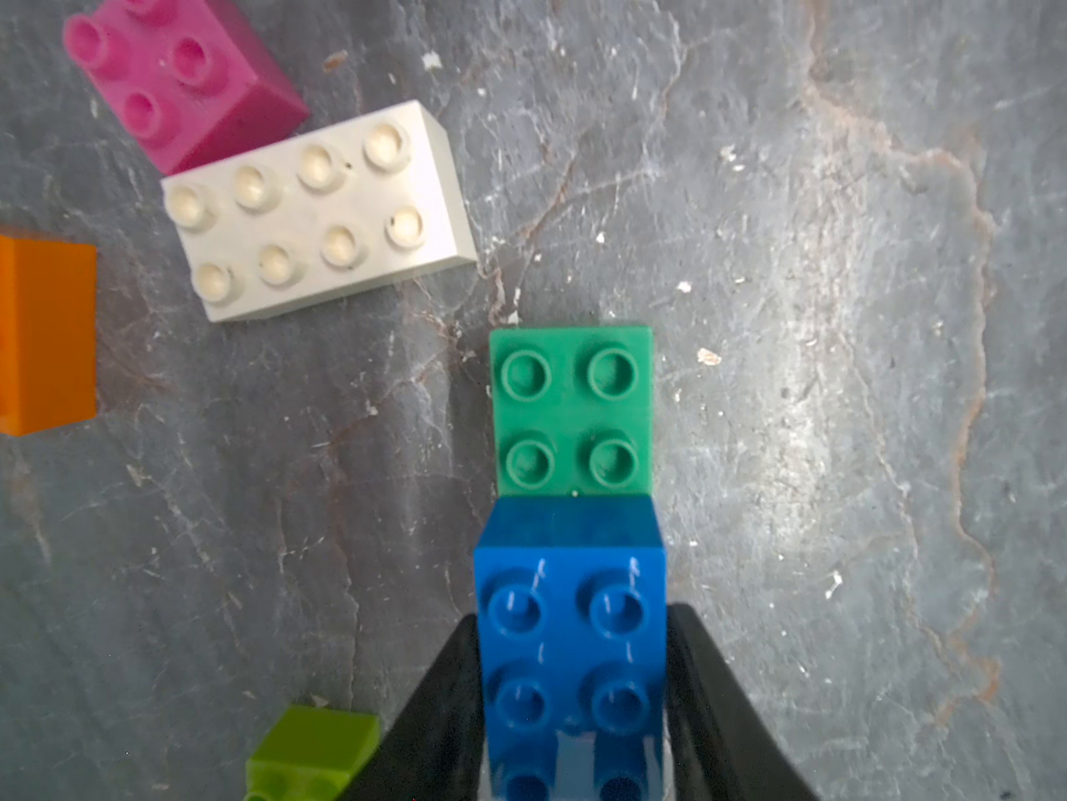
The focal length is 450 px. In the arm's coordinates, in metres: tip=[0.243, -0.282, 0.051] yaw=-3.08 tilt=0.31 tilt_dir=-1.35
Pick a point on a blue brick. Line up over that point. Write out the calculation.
Blue brick: at (571, 557)
Where the gripper would land: (572, 642)
Error right in the image ≈ 0.001 m
Error up in the image ≈ 0.027 m
Image right, in the arm's axes = (cos(yaw), sin(yaw)) = (cos(-3.08), sin(-3.08)) = (-0.998, -0.062)
Image up, in the arm's axes = (-sin(yaw), cos(yaw)) = (0.062, -0.998)
Move = error right * image right + error up * image up = 0.001 * (-0.998, -0.062) + 0.027 * (0.062, -0.998) = (0.001, -0.027) m
Goal = tip + move = (0.243, -0.282) + (0.001, -0.027) = (0.244, -0.309) m
Length of the move = sqrt(0.001^2 + (-0.027)^2) = 0.027 m
Lined up before moving (within 0.02 m)? 0.027 >= 0.02, so no
